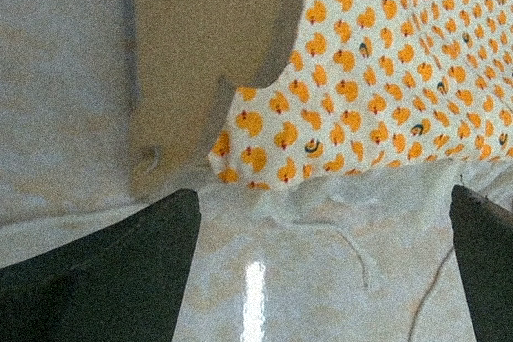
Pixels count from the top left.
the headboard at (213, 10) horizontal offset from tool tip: Left: 4.6 cm.
